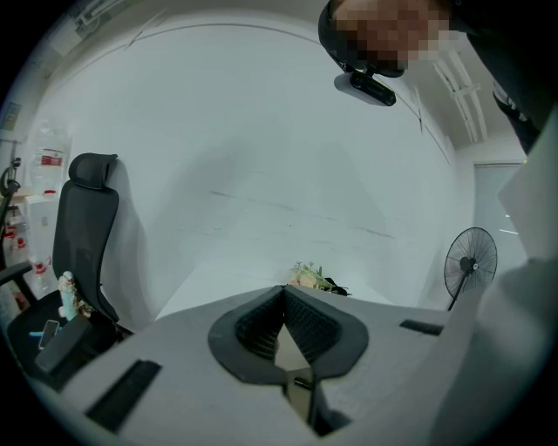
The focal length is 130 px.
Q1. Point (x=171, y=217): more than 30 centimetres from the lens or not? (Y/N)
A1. Y

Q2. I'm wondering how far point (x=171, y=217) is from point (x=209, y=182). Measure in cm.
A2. Looks like 21.2 centimetres.

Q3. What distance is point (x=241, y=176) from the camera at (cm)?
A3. Maybe 47.2 centimetres.

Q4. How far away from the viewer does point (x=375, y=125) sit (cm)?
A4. Point (x=375, y=125) sits about 56.5 centimetres away.

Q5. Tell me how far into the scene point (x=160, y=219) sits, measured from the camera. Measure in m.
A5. It's about 0.425 metres away.

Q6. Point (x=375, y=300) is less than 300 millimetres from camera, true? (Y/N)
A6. N

